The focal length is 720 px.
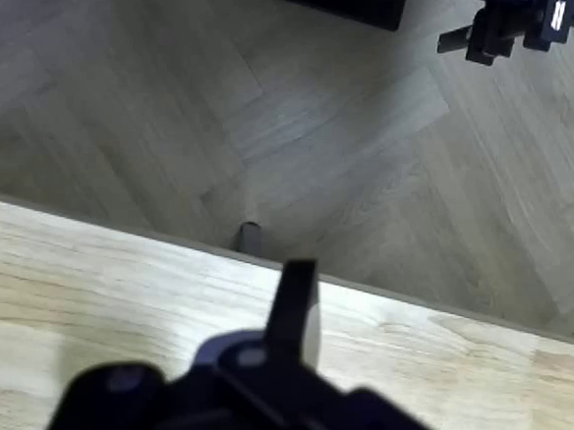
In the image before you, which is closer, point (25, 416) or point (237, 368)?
point (237, 368)

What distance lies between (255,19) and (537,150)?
0.559 metres

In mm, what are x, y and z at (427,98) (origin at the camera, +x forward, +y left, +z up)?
(1256, -249, 207)

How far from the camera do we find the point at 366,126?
1255 mm

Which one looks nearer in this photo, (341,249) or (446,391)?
(446,391)

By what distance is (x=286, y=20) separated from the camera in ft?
3.997

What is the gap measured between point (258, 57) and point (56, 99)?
32.9 centimetres

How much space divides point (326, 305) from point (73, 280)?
192 mm

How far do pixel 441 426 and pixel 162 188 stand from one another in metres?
0.762

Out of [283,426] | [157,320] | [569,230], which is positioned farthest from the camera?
[569,230]

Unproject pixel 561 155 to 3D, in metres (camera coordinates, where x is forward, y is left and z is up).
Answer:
(1.292, -0.512, 0.111)

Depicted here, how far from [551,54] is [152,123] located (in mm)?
715

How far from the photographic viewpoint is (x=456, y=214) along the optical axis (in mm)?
1291

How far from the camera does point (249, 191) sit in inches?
49.62

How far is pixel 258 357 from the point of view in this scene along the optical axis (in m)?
0.117

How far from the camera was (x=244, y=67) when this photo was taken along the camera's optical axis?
1.226 meters

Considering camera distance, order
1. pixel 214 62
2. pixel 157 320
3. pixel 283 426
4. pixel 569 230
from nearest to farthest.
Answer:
pixel 283 426 < pixel 157 320 < pixel 214 62 < pixel 569 230

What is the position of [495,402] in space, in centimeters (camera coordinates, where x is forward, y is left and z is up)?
(60.5, -17.9, -16.1)

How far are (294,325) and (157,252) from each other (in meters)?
0.445

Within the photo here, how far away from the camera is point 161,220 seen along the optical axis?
125.9 centimetres

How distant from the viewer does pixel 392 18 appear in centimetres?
119.0

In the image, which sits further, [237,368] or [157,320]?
[157,320]

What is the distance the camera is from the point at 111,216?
1251 millimetres
